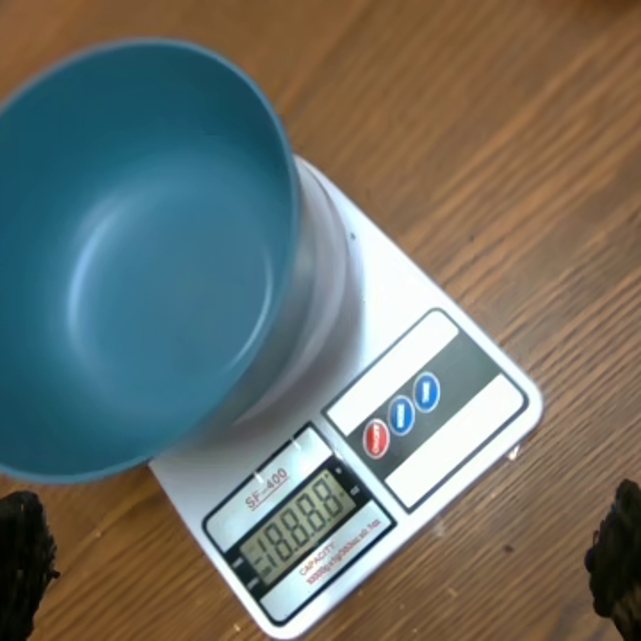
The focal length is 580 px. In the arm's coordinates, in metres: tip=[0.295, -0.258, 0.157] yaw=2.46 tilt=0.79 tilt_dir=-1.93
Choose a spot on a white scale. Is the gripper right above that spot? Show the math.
White scale: pixel (399, 406)
Spot straight below the gripper: (445, 506)
Offset right in the picture ≈ -0.016 m
Offset up in the picture ≈ 0.041 m
Picture right, in the arm's axes = (cos(yaw), sin(yaw)) = (cos(2.46), sin(2.46)) = (-0.777, 0.630)
Picture up, in the arm's axes = (-sin(yaw), cos(yaw)) = (-0.630, -0.777)
Move = offset right × picture right + offset up × picture up = -0.016 × (-0.777, 0.630) + 0.041 × (-0.630, -0.777) = (-0.013, -0.042) m
Goal = tip + move = (0.295, -0.258) + (-0.013, -0.042) = (0.282, -0.300) m
Distance to move = √((-0.013)² + (-0.042)²) = 0.044 m
Lined up (within 0.02 m)? 0.044 ≥ 0.02, so no
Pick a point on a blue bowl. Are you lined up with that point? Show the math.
Blue bowl: pixel (100, 278)
Spot straight below the gripper: (445, 506)
Offset right in the picture ≈ -0.156 m
Offset up in the picture ≈ 0.104 m
Picture right, in the arm's axes = (cos(yaw), sin(yaw)) = (cos(2.46), sin(2.46)) = (-0.777, 0.630)
Picture up, in the arm's axes = (-sin(yaw), cos(yaw)) = (-0.630, -0.777)
Move = offset right × picture right + offset up × picture up = -0.156 × (-0.777, 0.630) + 0.104 × (-0.630, -0.777) = (0.056, -0.179) m
Goal = tip + move = (0.295, -0.258) + (0.056, -0.179) = (0.351, -0.437) m
Distance to move = √(0.056² + (-0.179)²) = 0.188 m
Lined up (within 0.02 m)? 0.188 ≥ 0.02, so no
